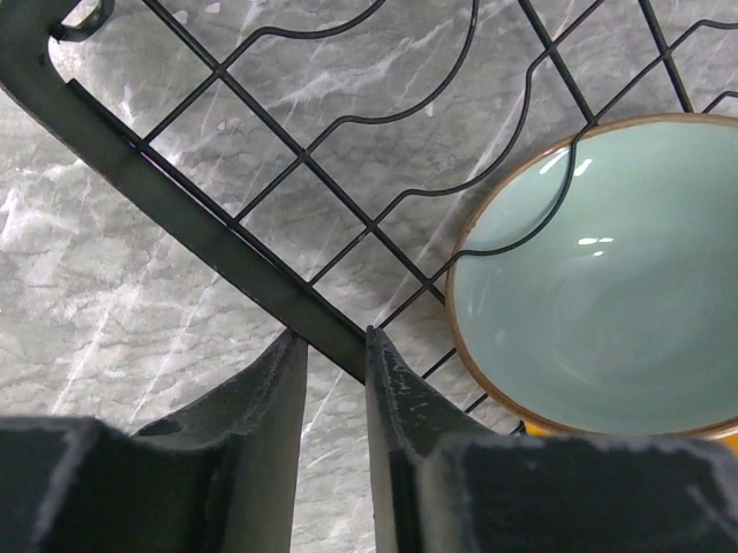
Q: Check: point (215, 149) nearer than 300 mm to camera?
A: yes
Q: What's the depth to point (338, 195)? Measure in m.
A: 0.197 m
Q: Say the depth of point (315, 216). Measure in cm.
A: 19.8 cm
